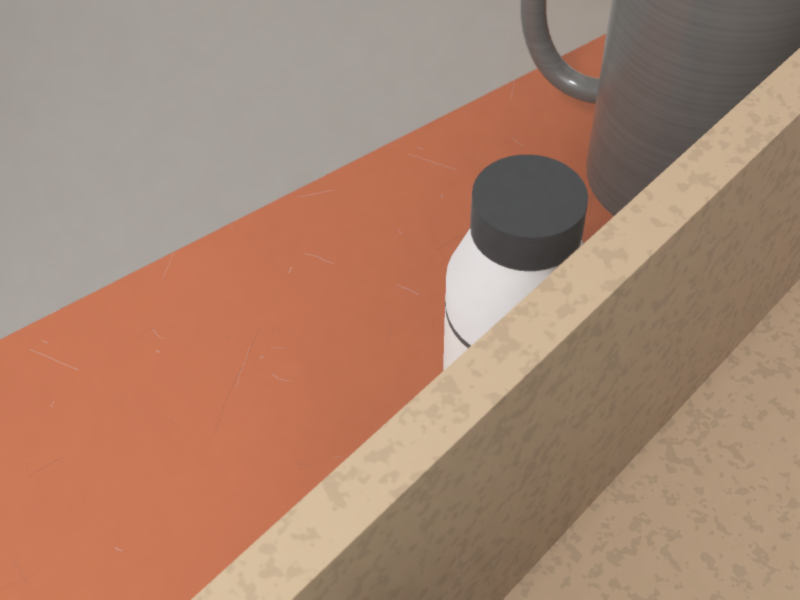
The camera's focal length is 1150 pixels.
Q1. Tell me how far it is between the spot at pixel [317, 543] and the spot at pixel [330, 350].
Options: 18.1 cm | 37.0 cm
A1. 18.1 cm

Q2. I'd like the distance from the camera to the spot at pixel [600, 4].
Options: 161.7 cm | 304.1 cm
A2. 161.7 cm

Q3. From the camera's point of view, is the spot at pixel [742, 83] or the spot at pixel [317, 543] farther away?
Options: the spot at pixel [742, 83] | the spot at pixel [317, 543]
A3. the spot at pixel [742, 83]

Q4. does the spot at pixel [721, 527] exceed 30 cm in distance from the camera
Options: Yes | No
A4. Yes

Q5. Which is further into the scene, the spot at pixel [608, 443] or the spot at pixel [426, 410]?
Options: the spot at pixel [608, 443] | the spot at pixel [426, 410]
A5. the spot at pixel [608, 443]

Q6. Determine whether the spot at pixel [330, 350] is located at a distance greater than 68 cm from the camera.
Options: Yes | No
A6. No

